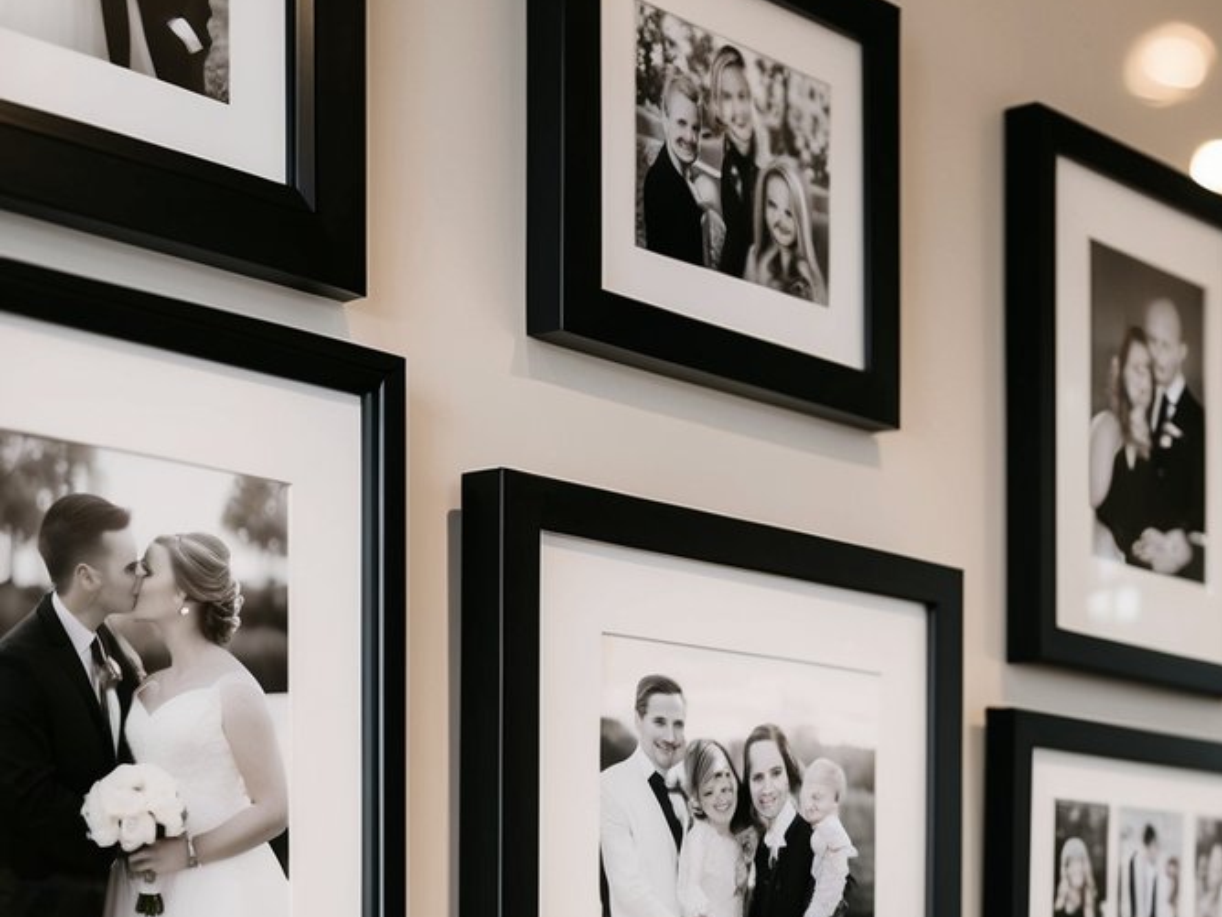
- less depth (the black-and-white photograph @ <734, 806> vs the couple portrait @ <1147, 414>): the black-and-white photograph
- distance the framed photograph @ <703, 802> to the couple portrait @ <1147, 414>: 0.6 m
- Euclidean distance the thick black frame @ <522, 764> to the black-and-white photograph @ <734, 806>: 0.2 m
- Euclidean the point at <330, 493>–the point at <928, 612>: 0.5 m
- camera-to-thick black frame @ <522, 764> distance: 1.8 m
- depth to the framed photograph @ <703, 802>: 1.9 m
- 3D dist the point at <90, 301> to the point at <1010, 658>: 0.8 m
